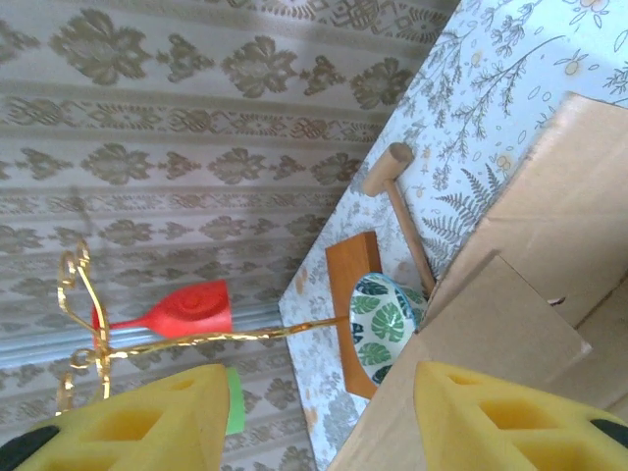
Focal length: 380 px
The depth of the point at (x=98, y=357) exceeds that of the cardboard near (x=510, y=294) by 0.242 metres.
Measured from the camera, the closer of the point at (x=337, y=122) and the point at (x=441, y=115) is the point at (x=441, y=115).
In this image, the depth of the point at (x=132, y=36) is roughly 0.310 metres.
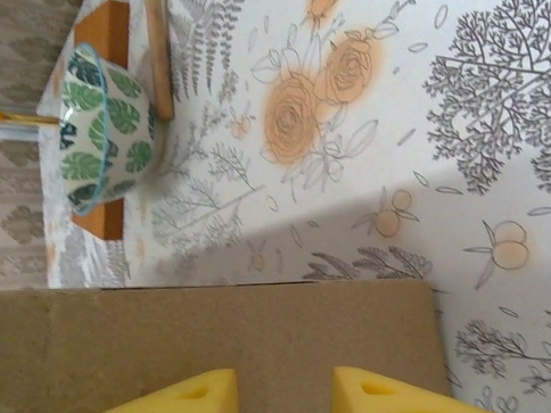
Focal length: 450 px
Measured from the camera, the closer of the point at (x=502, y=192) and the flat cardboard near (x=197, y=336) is the flat cardboard near (x=197, y=336).
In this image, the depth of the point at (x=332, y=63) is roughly 0.196 metres.
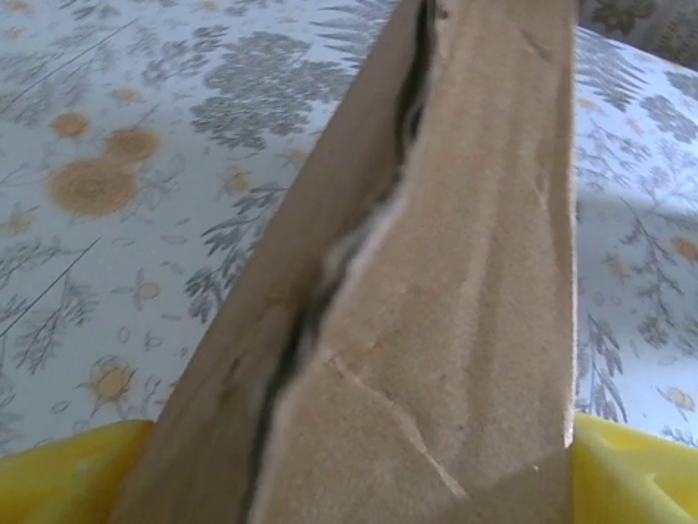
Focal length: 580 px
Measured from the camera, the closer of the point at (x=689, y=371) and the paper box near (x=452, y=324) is the paper box near (x=452, y=324).
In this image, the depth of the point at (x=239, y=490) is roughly 0.072 metres.
